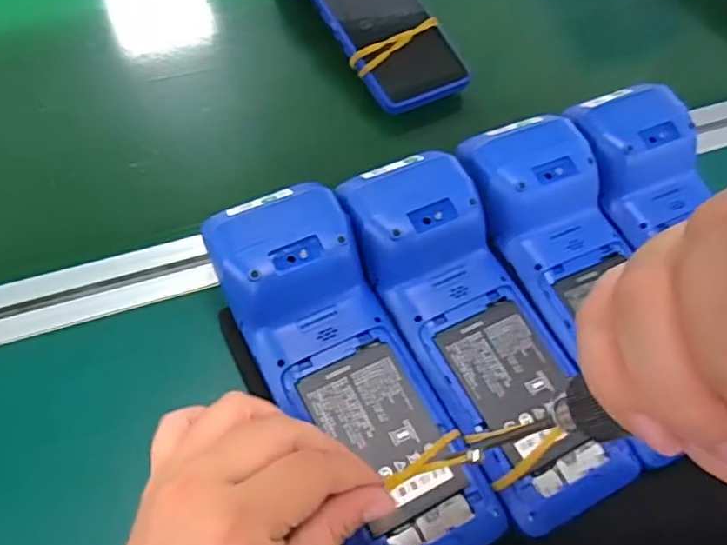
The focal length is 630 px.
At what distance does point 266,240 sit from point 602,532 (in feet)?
0.758

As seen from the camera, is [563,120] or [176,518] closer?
[176,518]

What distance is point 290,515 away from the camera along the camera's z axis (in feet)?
0.788

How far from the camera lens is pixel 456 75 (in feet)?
1.687

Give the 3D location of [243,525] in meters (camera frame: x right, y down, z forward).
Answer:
(-0.044, 0.094, 0.229)

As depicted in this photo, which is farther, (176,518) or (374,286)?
(374,286)

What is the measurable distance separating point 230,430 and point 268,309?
95 mm

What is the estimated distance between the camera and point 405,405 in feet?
1.119

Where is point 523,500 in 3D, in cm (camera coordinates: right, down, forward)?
(8.3, 11.9, 32.8)

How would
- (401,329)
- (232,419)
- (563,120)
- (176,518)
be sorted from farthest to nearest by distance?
(563,120), (401,329), (232,419), (176,518)

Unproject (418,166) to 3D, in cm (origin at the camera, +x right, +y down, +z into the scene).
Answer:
(3.3, -6.5, 38.7)

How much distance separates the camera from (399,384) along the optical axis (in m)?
0.346

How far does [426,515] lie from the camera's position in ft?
1.049

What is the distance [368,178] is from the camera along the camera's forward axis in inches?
15.21

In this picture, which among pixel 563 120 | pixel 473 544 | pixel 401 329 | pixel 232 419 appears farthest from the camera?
pixel 563 120

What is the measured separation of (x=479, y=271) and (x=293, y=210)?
12.0 cm

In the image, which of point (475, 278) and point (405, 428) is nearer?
point (405, 428)

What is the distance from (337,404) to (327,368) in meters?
0.022

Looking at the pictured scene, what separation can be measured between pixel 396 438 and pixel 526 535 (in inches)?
3.21

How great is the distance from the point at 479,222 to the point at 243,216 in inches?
5.56

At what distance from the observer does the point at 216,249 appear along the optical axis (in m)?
0.350

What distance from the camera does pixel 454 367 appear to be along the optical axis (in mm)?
357

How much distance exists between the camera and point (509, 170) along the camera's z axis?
1.294ft
